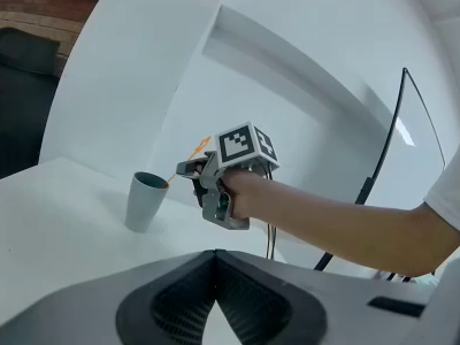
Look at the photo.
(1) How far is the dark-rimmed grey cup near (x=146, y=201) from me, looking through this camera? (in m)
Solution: 0.338 m
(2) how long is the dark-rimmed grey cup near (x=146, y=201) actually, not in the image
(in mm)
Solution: 133 mm
